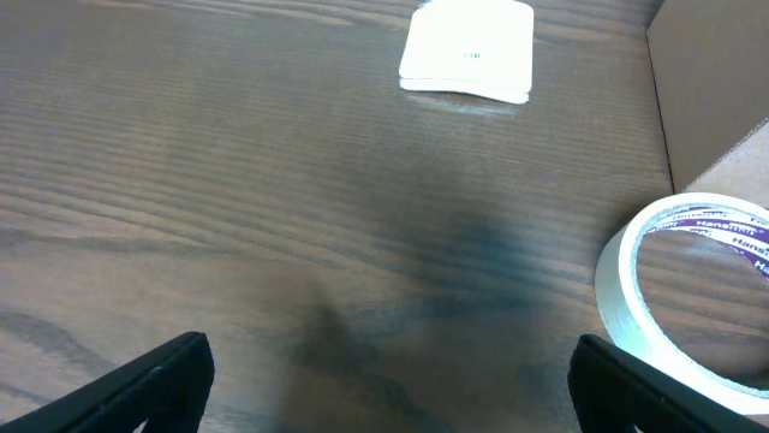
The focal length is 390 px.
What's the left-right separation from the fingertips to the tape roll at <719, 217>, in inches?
6.0 inches right, approximately.
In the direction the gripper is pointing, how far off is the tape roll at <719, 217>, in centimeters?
Close to 9.0 centimeters.
